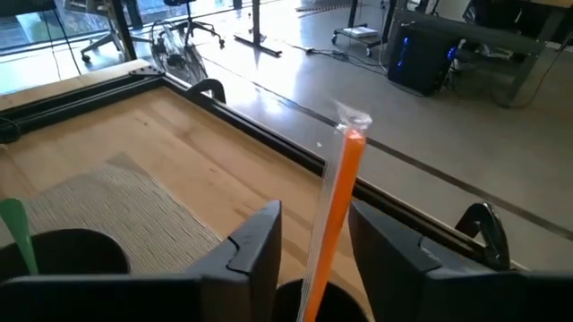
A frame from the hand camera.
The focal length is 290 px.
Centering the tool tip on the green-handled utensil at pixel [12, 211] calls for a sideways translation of 10.4 in left.
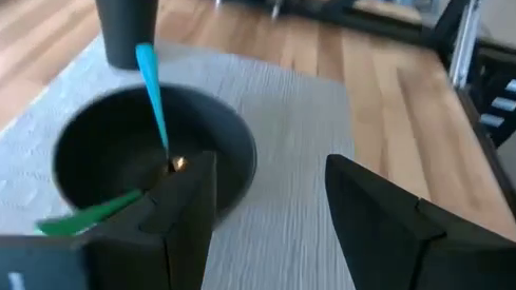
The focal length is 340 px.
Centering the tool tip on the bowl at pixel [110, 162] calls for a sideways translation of 5.2 in left.
